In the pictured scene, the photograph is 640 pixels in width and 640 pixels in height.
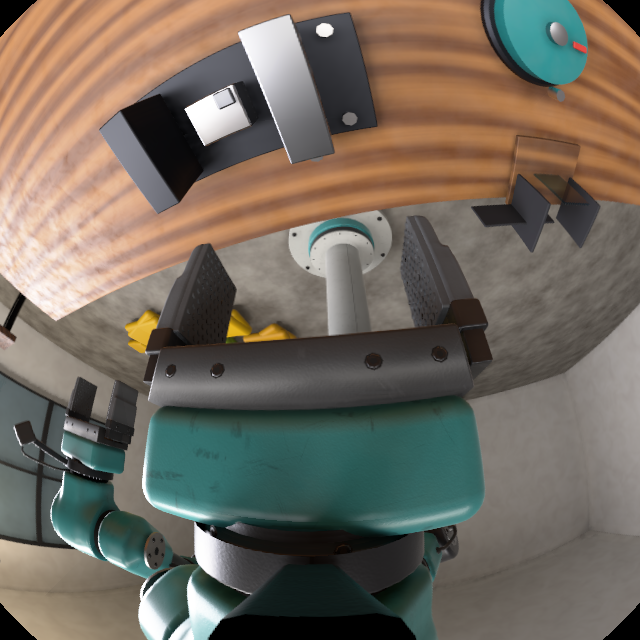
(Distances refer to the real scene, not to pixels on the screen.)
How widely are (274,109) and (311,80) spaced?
3.7 cm

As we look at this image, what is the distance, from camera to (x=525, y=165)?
23.8 centimetres

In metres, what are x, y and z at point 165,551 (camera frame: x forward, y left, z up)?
(0.179, 0.187, -0.280)

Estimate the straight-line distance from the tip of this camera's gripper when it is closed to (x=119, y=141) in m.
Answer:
0.224

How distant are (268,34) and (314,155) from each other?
11.4 cm

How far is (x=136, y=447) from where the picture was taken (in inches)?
138.78

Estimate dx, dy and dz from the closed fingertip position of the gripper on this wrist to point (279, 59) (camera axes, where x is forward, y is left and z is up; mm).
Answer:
(-12, 24, 154)

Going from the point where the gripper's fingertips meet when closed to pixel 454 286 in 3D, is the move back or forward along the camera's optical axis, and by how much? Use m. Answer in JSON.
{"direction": "back", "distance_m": 0.047}

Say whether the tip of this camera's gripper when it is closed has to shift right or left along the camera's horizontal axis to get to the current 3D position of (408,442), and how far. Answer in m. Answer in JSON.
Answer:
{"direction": "right", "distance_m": 0.025}

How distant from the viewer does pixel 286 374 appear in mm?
65

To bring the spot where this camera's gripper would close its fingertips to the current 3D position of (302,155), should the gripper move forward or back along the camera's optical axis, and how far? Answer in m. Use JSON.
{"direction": "forward", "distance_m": 0.061}

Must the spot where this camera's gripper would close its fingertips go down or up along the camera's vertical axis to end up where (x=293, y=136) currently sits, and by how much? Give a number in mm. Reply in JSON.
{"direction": "up", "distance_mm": 117}

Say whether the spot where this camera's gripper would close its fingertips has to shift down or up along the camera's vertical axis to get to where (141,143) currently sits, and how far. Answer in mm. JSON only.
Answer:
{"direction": "up", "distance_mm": 127}

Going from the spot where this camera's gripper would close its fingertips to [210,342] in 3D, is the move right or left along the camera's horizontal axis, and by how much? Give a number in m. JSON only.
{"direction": "left", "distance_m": 0.045}

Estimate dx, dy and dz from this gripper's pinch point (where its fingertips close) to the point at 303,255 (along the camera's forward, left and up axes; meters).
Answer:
(1.224, 0.083, 0.313)

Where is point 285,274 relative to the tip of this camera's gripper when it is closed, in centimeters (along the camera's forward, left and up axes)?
(141.0, 20.4, 24.3)

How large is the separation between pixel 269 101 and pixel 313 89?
3.5 centimetres

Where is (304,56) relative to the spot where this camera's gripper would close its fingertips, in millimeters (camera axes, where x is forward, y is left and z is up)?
(-12, 6, 155)

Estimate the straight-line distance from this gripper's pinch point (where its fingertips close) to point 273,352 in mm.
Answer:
72

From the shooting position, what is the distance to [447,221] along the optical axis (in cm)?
118.8
